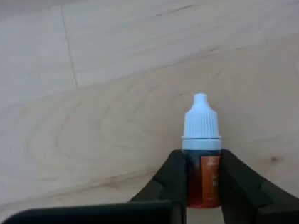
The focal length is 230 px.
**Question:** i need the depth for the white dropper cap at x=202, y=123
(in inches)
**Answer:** 3.5 in

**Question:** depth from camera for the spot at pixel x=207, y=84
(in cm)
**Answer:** 9.8 cm

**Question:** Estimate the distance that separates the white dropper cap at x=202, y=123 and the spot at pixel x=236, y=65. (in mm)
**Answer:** 31 mm

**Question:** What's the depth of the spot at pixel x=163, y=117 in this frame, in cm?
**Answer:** 10.0 cm

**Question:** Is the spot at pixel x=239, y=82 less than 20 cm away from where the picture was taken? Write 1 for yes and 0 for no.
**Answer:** 1

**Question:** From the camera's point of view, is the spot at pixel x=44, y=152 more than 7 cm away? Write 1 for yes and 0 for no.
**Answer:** 1

